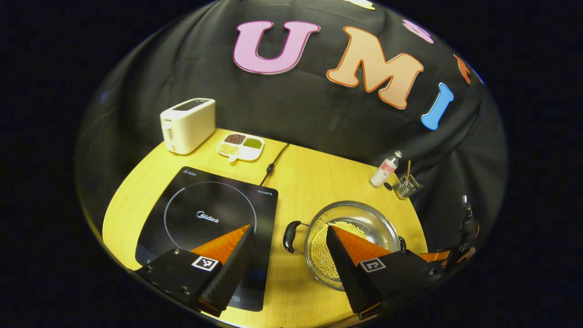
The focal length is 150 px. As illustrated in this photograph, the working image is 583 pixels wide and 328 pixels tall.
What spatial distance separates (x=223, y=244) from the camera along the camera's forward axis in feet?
0.307

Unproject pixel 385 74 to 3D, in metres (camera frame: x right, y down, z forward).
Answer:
(0.319, -0.362, 0.322)

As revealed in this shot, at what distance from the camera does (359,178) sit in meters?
0.539

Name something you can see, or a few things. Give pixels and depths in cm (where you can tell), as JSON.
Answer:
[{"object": "black cord", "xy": [271, 167]}, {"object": "yellow table", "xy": [309, 182], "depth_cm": 45.5}, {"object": "toaster", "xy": [188, 125], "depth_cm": 34.7}, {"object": "wire holder", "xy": [406, 186]}, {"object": "small dish", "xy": [240, 146], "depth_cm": 48.9}, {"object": "cooktop", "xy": [207, 228], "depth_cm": 20.8}]

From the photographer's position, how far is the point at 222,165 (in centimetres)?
41.6

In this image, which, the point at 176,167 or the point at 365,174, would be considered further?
the point at 365,174

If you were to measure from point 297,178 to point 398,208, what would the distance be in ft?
1.496

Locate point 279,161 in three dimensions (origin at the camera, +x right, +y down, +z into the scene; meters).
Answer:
(-0.046, -0.027, 0.498)

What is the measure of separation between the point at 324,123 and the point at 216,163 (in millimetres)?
411

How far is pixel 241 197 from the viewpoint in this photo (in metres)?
0.293

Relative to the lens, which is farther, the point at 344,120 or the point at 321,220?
the point at 344,120

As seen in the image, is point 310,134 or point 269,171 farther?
point 310,134

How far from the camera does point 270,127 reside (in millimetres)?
548

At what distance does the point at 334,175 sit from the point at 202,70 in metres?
0.698

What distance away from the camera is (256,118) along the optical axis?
20.54 inches

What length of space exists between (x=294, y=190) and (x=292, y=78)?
0.412 meters

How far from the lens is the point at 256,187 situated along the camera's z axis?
32.6 cm

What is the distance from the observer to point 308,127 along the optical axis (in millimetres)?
533
